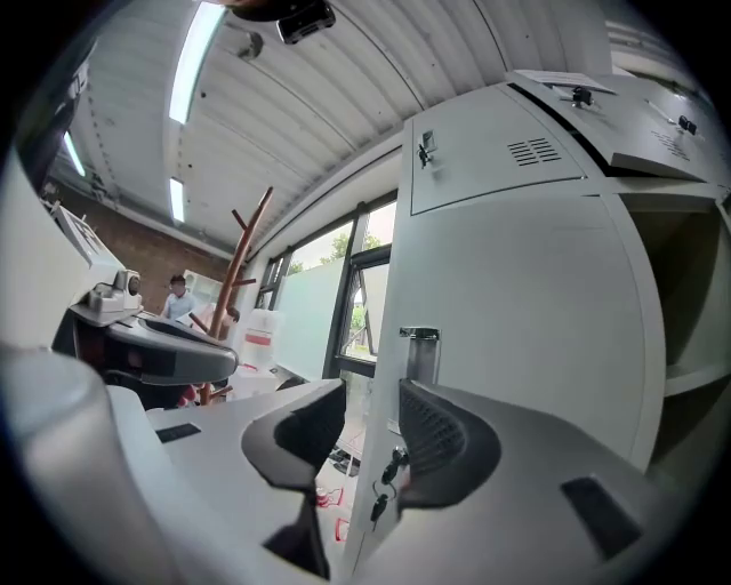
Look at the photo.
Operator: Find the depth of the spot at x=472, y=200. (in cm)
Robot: ~19.7 cm
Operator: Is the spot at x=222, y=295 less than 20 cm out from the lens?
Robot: Nope
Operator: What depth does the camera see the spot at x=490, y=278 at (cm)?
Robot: ~14.8 cm
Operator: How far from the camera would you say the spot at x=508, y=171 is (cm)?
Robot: ~16.9 cm
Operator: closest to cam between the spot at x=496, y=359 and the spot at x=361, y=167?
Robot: The spot at x=496, y=359
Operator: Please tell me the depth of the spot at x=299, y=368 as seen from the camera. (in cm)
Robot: ~175.0 cm
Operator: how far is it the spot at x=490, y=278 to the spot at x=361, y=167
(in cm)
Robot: ~174.4 cm
